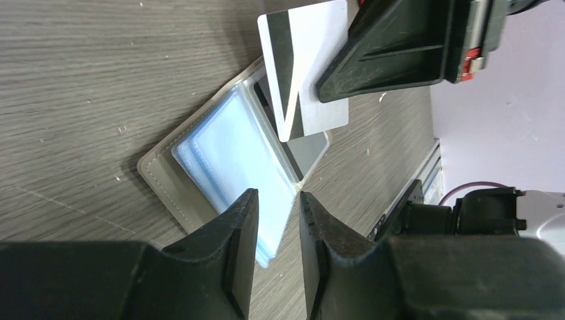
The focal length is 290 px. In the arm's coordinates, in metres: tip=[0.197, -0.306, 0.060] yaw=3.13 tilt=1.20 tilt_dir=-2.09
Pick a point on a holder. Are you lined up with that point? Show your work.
Holder: at (220, 150)
Spot straight below the gripper: (220, 194)
Offset right in the image ≈ -0.013 m
Offset up in the image ≈ 0.025 m
Image right, in the arm's axes = (cos(yaw), sin(yaw)) = (cos(3.13), sin(3.13)) = (-1.000, 0.012)
Image up, in the arm's axes = (-sin(yaw), cos(yaw)) = (-0.012, -1.000)
Move = offset right × image right + offset up × image up = -0.013 × (-1.000, 0.012) + 0.025 × (-0.012, -1.000) = (0.013, -0.025) m
Goal = tip + move = (0.197, -0.306) + (0.013, -0.025) = (0.210, -0.331) m
Length of the move = √(0.013² + (-0.025)²) = 0.028 m
Lined up (within 0.02 m)? 0.028 ≥ 0.02, so no
